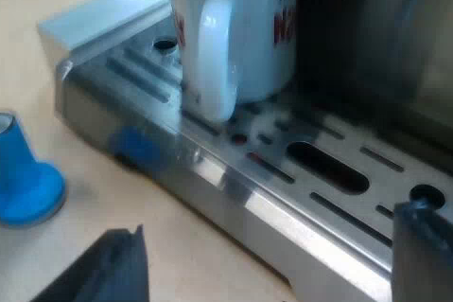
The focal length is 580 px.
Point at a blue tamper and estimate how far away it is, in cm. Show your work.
Pixel: (20, 180)
Opposite edges: (15, 115), (29, 223)
Apparent span = √((29 − 15)² + (223 − 115)²) = 109 px
True span ≈ 7.2 cm
Distance from the camera = focal length × true span ÷ apparent span = 580 × 7.2 ÷ 109 = 38.3 cm
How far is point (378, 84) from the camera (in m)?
0.380
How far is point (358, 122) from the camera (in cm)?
36.5
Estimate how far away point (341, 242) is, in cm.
29.8
